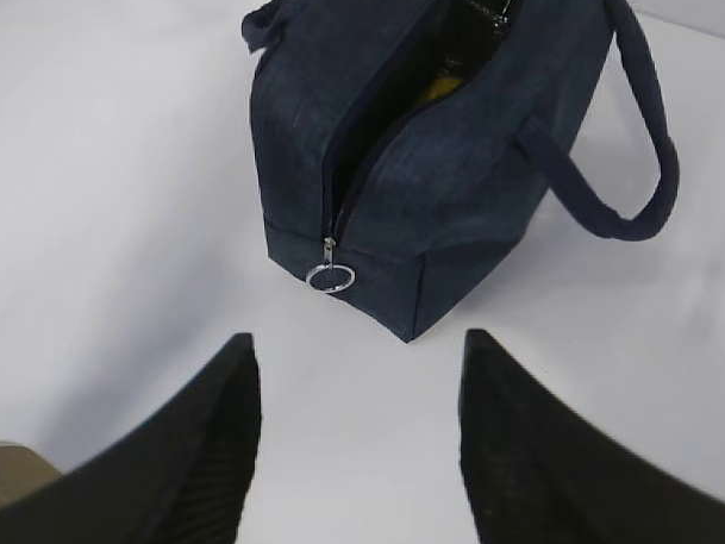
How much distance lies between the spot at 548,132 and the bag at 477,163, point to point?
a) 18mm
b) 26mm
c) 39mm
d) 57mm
c
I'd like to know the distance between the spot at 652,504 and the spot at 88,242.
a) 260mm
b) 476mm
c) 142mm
b
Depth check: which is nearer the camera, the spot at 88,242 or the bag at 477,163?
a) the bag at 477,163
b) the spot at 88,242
a
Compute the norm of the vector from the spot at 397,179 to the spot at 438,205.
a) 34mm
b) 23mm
b
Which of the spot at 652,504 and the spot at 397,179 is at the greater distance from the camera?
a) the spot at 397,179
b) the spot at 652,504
a
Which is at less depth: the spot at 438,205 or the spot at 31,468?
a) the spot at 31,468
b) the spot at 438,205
b
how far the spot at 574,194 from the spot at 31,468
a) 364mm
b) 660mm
a
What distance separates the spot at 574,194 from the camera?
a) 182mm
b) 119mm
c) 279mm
c
